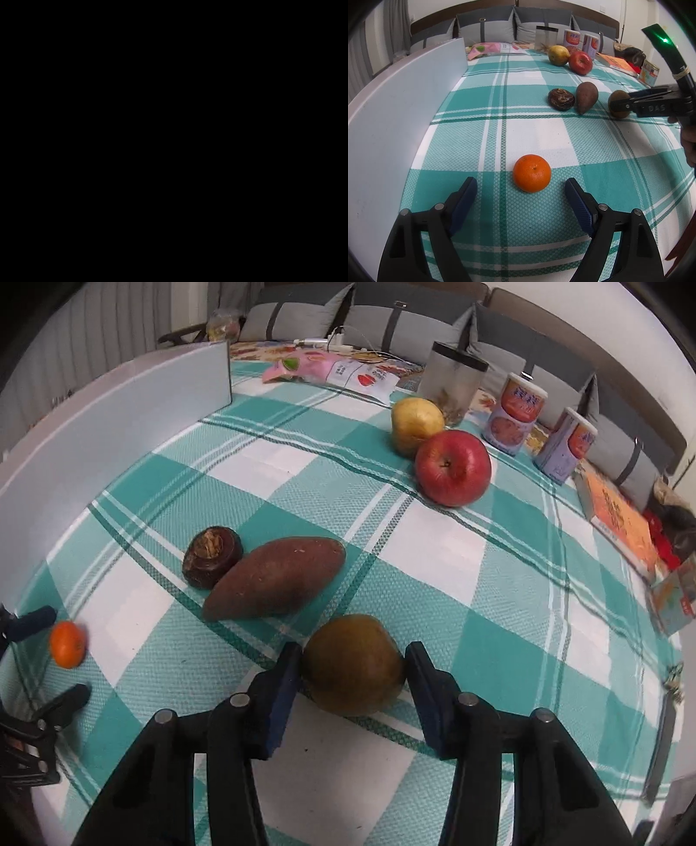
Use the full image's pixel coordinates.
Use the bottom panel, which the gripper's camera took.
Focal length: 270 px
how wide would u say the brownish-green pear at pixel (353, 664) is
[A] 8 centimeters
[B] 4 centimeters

B

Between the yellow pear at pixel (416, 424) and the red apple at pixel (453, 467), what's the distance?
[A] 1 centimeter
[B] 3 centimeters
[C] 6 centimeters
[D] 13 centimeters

C

